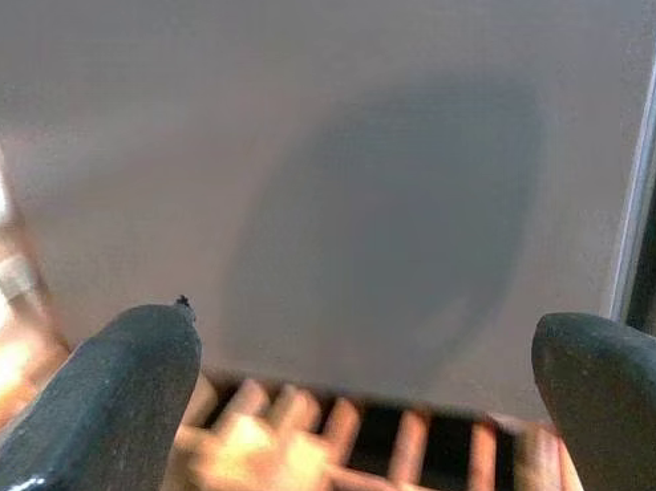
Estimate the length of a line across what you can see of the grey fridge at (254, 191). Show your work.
Real span ≈ 37.0 cm
Edges: (16, 191), (630, 191)
Span in pixels = 630 - 16 = 614 px
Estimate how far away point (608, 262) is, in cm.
27.4
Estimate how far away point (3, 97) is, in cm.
33.5
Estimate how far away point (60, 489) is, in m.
0.055
